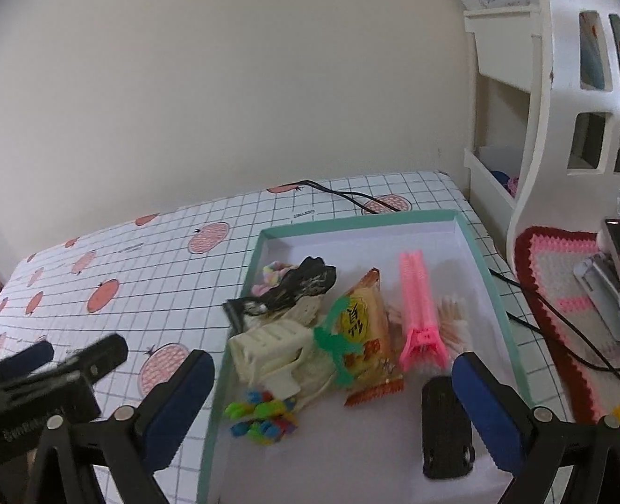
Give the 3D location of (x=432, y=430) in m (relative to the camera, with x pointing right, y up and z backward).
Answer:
(0.075, -0.111, -0.141)

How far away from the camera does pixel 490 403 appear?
0.216 feet

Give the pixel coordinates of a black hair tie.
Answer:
(302,283)

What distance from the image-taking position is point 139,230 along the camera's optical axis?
47.5 centimetres

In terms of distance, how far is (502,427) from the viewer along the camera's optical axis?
5.6cm

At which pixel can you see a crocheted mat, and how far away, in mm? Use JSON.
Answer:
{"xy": [553, 247], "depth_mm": 245}

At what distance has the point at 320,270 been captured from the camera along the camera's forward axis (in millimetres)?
243

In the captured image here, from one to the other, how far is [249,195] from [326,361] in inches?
13.37

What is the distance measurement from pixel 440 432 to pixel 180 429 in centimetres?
14.9

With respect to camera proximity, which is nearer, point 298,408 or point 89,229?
point 298,408

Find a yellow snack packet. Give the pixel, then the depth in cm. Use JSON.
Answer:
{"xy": [365, 327], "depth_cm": 19.5}

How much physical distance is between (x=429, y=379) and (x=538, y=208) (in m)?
0.210

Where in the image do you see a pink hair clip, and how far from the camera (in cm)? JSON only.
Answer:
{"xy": [417, 308], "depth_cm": 18.7}

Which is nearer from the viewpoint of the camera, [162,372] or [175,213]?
[162,372]

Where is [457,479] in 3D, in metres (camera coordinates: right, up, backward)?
(0.096, -0.151, -0.128)

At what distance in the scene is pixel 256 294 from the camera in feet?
0.874

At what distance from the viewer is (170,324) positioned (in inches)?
11.41

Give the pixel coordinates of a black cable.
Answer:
(348, 195)

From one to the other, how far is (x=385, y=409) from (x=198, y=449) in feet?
0.507

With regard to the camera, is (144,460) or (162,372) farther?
(162,372)

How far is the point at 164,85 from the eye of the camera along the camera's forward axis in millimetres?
419

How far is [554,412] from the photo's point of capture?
0.137m

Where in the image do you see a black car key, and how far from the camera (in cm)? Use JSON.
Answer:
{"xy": [445, 429], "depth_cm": 13.9}
